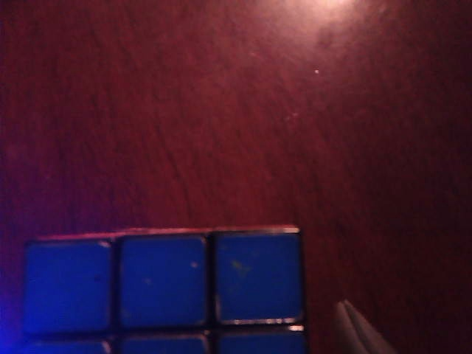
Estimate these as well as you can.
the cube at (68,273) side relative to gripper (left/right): Left
